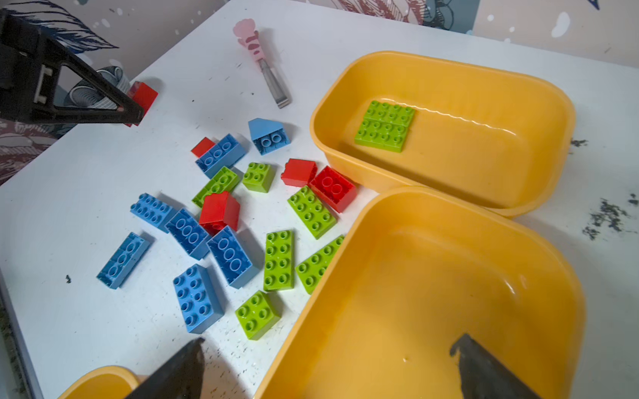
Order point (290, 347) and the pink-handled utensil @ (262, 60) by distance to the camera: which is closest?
Point (290, 347).
